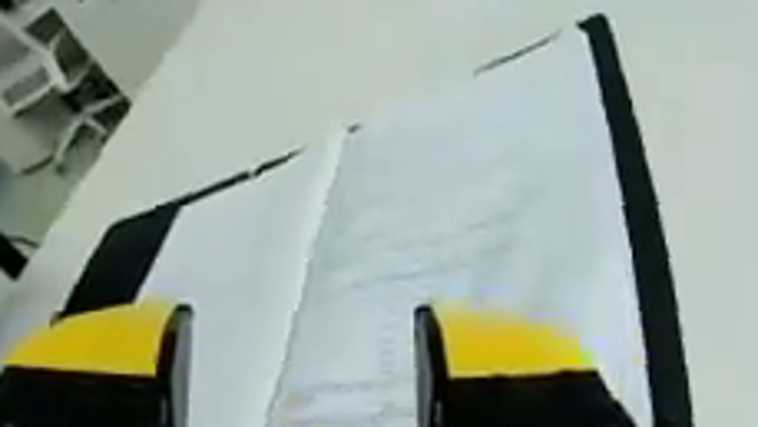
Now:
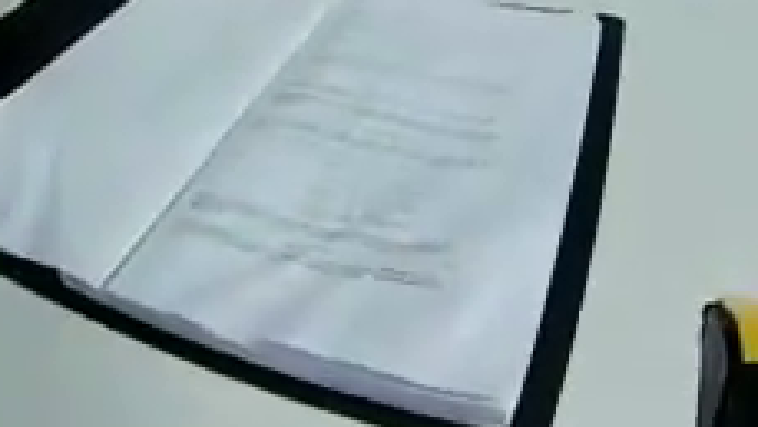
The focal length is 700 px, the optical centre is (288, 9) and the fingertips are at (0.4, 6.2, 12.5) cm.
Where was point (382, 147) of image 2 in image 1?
[432, 268]
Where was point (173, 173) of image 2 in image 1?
[262, 383]
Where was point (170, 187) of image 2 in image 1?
[263, 397]
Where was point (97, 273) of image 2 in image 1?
out of view
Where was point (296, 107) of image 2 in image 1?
[344, 270]
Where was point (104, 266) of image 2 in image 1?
out of view
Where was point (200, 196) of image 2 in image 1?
[292, 395]
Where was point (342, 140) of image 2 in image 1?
[395, 281]
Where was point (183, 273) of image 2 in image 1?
out of view
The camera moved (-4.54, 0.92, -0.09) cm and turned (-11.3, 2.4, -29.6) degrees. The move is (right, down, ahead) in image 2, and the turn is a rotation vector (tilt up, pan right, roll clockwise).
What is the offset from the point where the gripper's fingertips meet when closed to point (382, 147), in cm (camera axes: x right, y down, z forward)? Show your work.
Same point in image 1: (432, 268)
Lens distortion: noticeable, but triangulation still works here
Corrected for the turn = (432, 268) rotated by (11.3, -2.4, 29.6) degrees = (292, 152)
Parallax in x = 292 - 382 = -90 px
Pixels from centre = 292 - 288 = 4 px
Depth = (focal length * move right - pixels from centre * move ahead) / parallax = (700 * (-4.54) - 4 * (-0.09)) / (-90) = (-3178 - (-0.36)) / (-90) = -3177.64 / (-90) = 35.3 cm
Right of the camera ≈ 4.8 cm
Down from the camera ≈ 7.1 cm
Offset = (right, down, depth) - fingertips = (4.8, 7.1, 35.3) - (0.4, 6.2, 12.5) = (4.4, 0.9, 22.8) cm
Would closing now pinch that exact spot? no
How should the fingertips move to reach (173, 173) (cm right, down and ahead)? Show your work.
Same point in image 1: (262, 383)
Lens distortion: too large to triangulate
Depth by eye ≈ 36.0 cm
Right of the camera ≈ -6.1 cm
Down from the camera ≈ 8.7 cm
Offset = (right, down, depth) - fingertips = (-6.1, 8.7, 36.0) - (0.4, 6.2, 12.5) = (-6.5, 2.5, 23.5) cm
Would closing now pinch that exact spot? no
